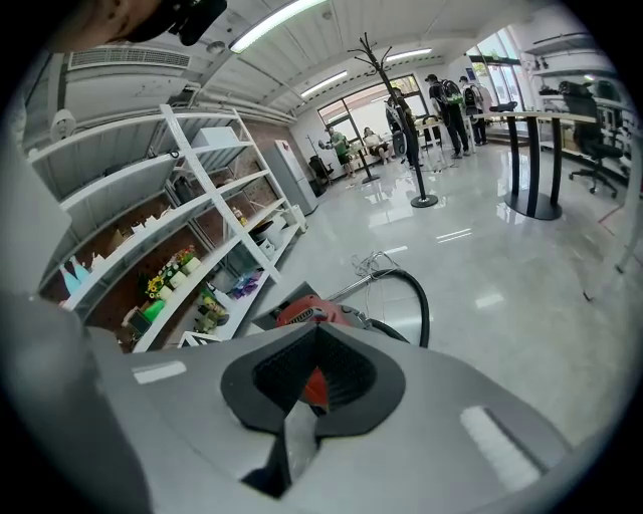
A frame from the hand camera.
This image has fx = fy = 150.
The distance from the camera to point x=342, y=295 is 950 mm.
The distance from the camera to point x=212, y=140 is 1084 mm.
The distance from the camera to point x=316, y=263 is 1413 mm.
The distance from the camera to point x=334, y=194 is 3471 mm.
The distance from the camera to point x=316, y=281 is 1193 mm.
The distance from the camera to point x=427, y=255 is 861 mm.
